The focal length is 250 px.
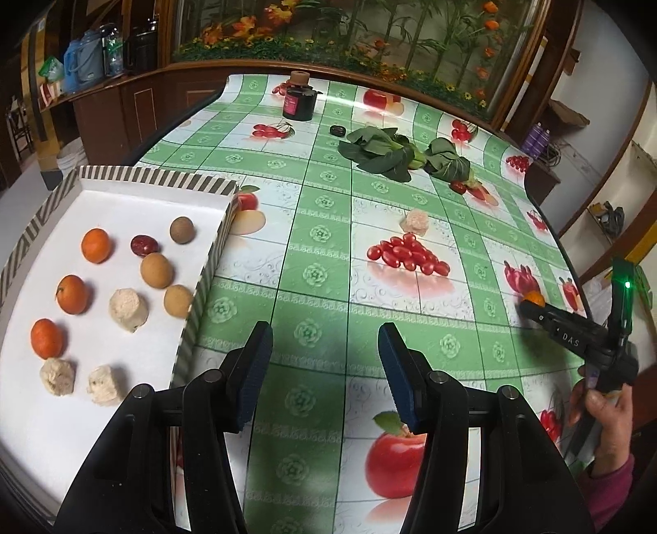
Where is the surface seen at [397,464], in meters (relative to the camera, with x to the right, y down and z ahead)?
(0.051, 0.137, 0.133)

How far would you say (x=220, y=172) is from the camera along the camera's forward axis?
0.892 ft

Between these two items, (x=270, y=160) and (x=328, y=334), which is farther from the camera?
(x=270, y=160)

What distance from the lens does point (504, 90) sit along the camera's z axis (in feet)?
2.823

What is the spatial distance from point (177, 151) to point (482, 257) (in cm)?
44.2

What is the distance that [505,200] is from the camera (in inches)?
16.66

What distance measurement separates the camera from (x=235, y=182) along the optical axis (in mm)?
208

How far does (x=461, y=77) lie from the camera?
91.3 cm

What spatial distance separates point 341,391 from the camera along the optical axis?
6.34 inches

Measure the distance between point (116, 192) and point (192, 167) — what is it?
105mm

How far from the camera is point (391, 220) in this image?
28.0cm

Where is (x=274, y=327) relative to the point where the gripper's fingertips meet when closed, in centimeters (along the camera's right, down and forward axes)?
(-3.7, 0.9, 5.0)

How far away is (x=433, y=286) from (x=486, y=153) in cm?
48.3

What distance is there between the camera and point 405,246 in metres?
0.260

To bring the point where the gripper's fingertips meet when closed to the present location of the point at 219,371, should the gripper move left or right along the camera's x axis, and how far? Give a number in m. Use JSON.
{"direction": "left", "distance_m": 0.036}

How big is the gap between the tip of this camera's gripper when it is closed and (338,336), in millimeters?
60

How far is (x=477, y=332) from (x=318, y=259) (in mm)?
174

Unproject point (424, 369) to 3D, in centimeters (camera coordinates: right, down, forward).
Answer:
(3.5, 3.6, 8.0)

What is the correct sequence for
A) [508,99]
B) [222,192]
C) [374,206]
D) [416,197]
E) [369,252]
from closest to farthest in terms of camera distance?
[222,192] < [369,252] < [374,206] < [416,197] < [508,99]

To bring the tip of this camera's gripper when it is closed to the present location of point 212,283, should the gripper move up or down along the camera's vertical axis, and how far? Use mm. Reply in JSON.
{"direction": "up", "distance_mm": 23}

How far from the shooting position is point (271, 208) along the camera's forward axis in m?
0.251

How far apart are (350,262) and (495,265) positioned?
20.9 centimetres

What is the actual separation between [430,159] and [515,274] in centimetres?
22.9

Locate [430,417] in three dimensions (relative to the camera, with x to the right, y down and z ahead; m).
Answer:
(0.031, 0.044, 0.061)

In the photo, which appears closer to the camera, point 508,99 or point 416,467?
point 416,467

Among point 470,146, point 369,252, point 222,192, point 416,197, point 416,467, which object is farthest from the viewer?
point 470,146

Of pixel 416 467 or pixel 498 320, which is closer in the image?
pixel 416 467
